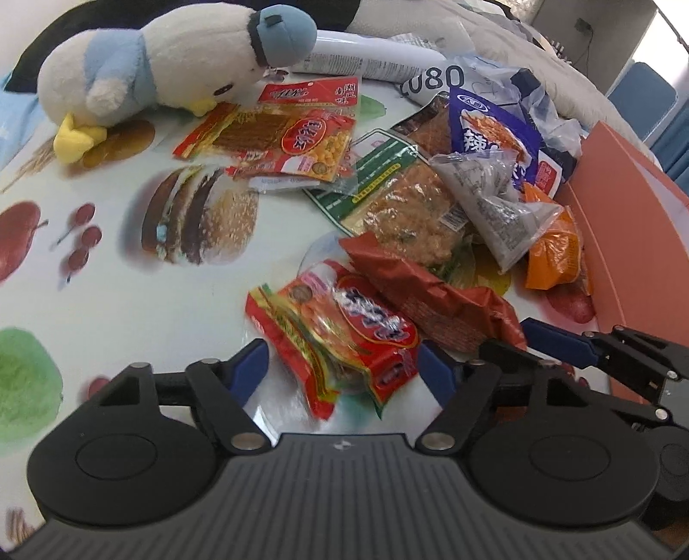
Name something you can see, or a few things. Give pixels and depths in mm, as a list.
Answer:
- food-print tablecloth (128,302): 160 mm
- red-and-yellow packet (335,331): 168 mm

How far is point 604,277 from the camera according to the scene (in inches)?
9.18

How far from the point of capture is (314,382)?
0.15 metres

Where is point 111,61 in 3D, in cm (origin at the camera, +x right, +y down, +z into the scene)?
(-17.9, -16.1, 15.9)

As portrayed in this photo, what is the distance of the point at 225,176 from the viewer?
0.746 ft

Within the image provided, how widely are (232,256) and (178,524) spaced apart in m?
0.17

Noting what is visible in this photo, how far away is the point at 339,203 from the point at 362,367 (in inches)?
4.90

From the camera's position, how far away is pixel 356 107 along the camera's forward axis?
0.28 metres

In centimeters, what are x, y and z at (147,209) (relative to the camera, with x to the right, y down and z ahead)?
(-14.1, -4.3, 19.8)

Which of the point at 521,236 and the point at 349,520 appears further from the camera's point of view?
the point at 521,236

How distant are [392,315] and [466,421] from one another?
0.11m

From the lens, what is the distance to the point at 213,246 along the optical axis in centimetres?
19.6

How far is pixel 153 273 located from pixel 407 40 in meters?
0.47

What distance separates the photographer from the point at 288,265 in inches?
7.87

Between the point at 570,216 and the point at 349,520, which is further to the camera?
the point at 570,216

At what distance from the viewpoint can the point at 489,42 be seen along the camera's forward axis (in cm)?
44.9

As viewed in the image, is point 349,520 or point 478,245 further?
point 478,245

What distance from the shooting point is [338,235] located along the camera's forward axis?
0.22 m
